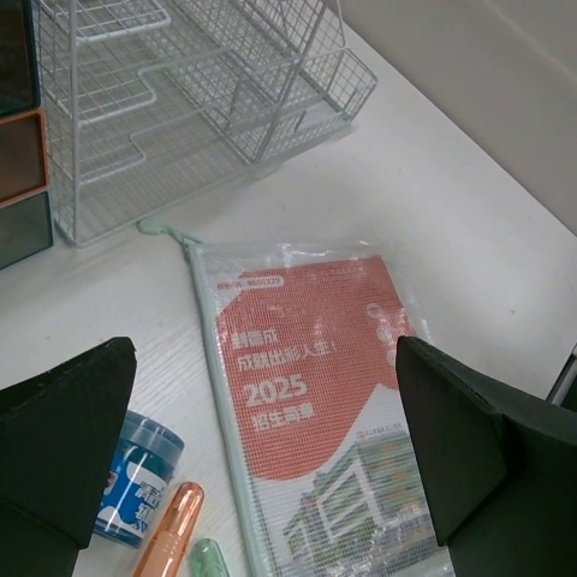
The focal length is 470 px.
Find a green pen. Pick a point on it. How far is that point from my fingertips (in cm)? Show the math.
Where the fingertips would meet: pixel (261, 346), depth ≈ 14.9 cm
Green pen: pixel (202, 558), depth ≈ 33.1 cm
Ahead = object depth − fingertip depth = 33.1 − 14.9 = 18.2 cm
Right of the fingertips ≈ -4.9 cm
Down from the fingertips ≈ 17.0 cm
Distance = √(ahead² + right² + down²) = √(18.2² + (-4.9)² + 17.0²) = 25.4 cm
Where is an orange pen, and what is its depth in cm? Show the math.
Position in the image: (165, 552)
Opposite edges: (158, 526), (189, 541)
Size in pixels = √((189 − 158)² + (541 − 526)²) = 34 px
Physical size ≈ 2.4 cm
Depth = focal length × physical size ÷ size in pixels = 470 × 2.4 ÷ 34 = 33.2 cm
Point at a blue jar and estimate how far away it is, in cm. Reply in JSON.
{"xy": [149, 450], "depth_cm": 30.4}
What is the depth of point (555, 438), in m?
0.066
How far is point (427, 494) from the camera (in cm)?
11.7
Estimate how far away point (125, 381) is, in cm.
14.1
